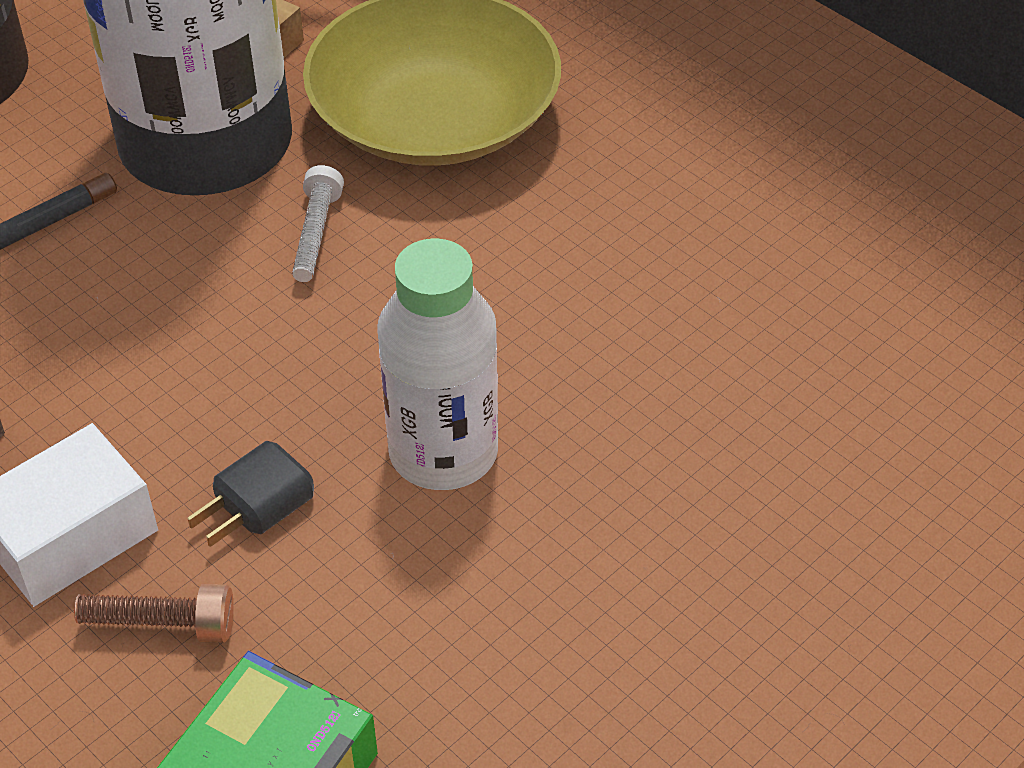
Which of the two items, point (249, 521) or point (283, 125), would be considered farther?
point (283, 125)

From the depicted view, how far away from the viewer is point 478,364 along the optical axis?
72.3 centimetres

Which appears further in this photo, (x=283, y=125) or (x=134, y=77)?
(x=283, y=125)

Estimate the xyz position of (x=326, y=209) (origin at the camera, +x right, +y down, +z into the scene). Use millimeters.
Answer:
(-89, -83, 870)

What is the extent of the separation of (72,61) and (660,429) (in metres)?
0.387

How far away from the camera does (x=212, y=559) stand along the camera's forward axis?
29.61 inches

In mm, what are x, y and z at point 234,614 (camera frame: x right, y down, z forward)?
(-112, 93, 735)

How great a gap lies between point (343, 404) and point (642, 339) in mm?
139

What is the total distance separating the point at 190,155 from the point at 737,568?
332 millimetres

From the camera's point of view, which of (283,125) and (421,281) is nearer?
(421,281)

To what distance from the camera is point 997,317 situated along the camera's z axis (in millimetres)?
837

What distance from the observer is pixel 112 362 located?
82.2 cm

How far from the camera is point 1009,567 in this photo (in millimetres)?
748

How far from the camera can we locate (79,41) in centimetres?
96.9

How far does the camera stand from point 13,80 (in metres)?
0.938

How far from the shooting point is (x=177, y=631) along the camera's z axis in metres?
0.730

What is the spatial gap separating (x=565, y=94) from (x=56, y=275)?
0.897ft

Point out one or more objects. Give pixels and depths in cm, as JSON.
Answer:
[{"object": "block", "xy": [70, 513], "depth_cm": 72.6}, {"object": "bottle", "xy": [439, 369], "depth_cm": 71.5}]
